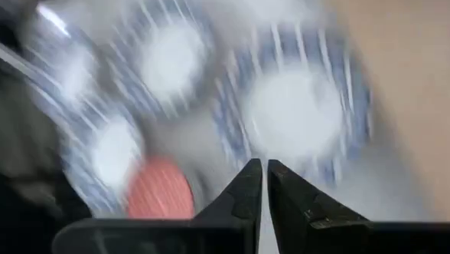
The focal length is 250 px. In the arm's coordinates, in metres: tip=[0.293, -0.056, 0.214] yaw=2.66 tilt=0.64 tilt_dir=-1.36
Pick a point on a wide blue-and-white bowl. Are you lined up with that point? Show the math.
Wide blue-and-white bowl: pixel (105, 199)
Going straight down, the gripper lands at: (322, 161)
Offset right in the picture ≈ -0.334 m
Offset up in the picture ≈ -0.062 m
Picture right, in the arm's axes = (cos(yaw), sin(yaw)) = (cos(2.66), sin(2.66)) = (-0.886, 0.463)
Picture up, in the arm's axes = (-sin(yaw), cos(yaw)) = (-0.463, -0.886)
Move = offset right * picture right + offset up * picture up = -0.334 * (-0.886, 0.463) + (-0.062) * (-0.463, -0.886) = (0.325, -0.100) m
Goal = tip + move = (0.293, -0.056) + (0.325, -0.100) = (0.618, -0.156) m
Length of the move = sqrt(0.325^2 + (-0.100)^2) = 0.340 m
Lined up (within 0.02 m)? 0.340 >= 0.02, so no
